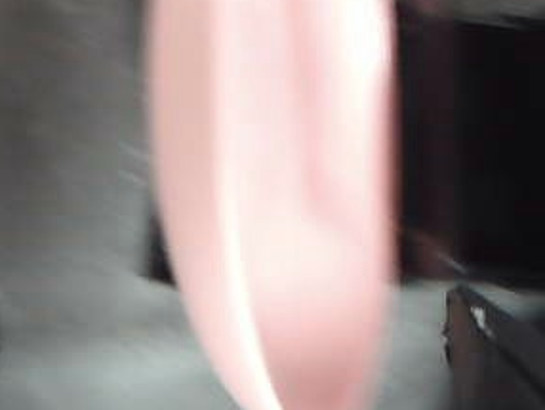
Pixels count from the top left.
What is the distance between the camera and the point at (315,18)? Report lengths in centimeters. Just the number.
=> 31.0
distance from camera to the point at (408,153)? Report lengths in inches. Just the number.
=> 13.5
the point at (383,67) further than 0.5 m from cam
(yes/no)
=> No
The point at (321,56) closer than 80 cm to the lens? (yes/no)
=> Yes
